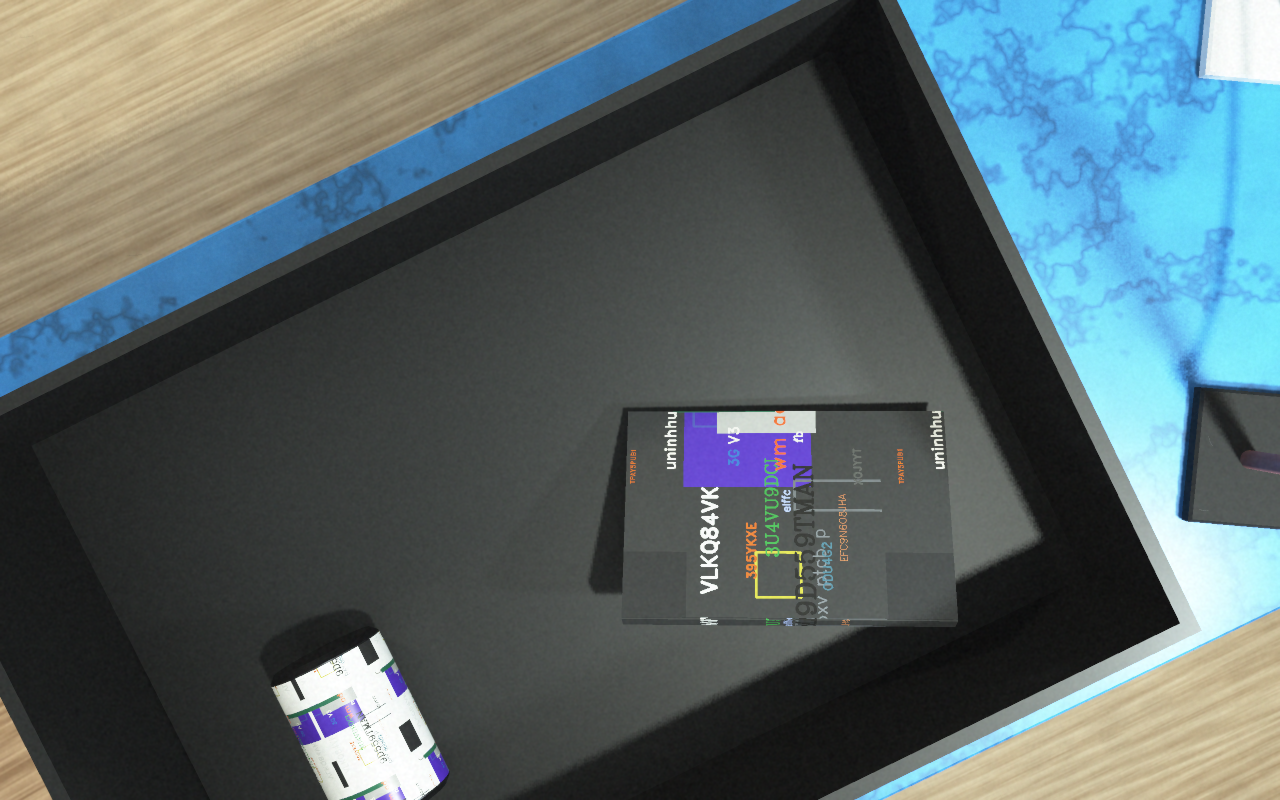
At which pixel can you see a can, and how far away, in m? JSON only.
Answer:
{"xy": [360, 722], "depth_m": 0.878}

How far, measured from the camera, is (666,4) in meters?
1.635

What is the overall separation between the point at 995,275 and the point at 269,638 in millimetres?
517

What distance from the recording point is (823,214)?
3.086ft

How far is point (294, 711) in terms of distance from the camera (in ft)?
2.903

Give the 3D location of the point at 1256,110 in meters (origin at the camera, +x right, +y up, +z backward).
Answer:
(0.402, 0.189, -0.941)

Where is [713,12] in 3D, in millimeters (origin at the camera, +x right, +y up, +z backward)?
(48, 252, -940)

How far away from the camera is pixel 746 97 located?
93.8 centimetres

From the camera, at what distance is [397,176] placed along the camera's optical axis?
3.096 ft

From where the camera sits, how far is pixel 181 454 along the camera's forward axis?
3.104ft

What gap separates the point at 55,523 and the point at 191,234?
2.552 feet

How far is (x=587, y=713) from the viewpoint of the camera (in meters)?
0.951

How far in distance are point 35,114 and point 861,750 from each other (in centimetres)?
126.4

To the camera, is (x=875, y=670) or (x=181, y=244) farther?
(x=181, y=244)

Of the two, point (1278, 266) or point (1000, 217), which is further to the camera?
point (1278, 266)

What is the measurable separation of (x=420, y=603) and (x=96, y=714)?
0.680ft

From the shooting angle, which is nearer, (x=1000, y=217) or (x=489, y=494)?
(x=1000, y=217)

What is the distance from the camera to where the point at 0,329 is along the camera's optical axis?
1647mm
